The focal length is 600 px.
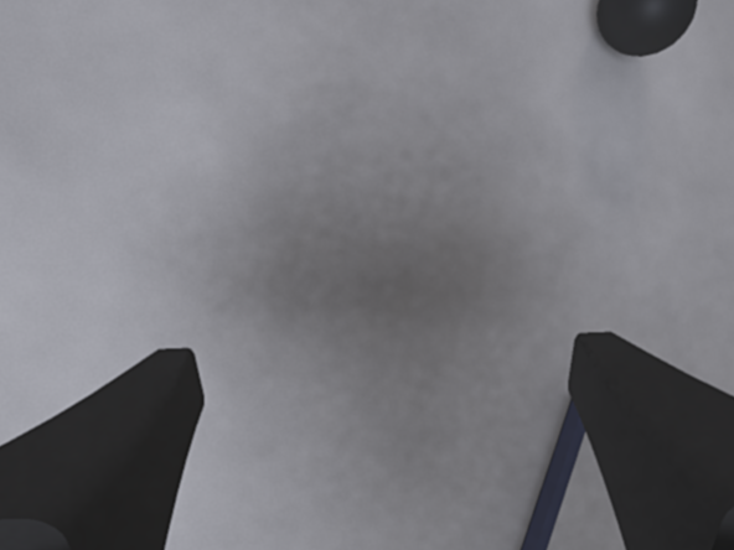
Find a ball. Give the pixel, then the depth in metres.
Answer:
(646,11), 0.244 metres

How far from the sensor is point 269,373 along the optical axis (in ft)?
0.733

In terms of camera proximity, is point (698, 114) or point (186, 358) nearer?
point (186, 358)

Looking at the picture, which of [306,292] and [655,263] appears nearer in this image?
[306,292]

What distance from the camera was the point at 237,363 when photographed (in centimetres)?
22.0

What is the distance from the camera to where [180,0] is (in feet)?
0.720

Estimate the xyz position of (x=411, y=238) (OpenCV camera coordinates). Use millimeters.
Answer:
(18, -15, 243)

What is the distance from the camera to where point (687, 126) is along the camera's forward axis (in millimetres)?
290

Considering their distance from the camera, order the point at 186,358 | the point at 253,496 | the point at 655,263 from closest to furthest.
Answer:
the point at 186,358 < the point at 253,496 < the point at 655,263

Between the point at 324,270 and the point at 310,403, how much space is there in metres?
0.051

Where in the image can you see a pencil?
(553, 487)

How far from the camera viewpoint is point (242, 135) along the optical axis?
224 millimetres

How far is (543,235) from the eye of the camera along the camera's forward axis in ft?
0.862

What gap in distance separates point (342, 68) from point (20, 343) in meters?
0.153

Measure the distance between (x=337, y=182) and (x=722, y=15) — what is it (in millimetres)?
222

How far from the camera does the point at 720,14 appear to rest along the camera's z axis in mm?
300

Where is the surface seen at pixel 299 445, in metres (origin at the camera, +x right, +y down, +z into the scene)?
(-0.025, 0.064, 0.226)

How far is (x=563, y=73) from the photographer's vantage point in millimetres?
270

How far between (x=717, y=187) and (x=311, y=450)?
0.232 metres
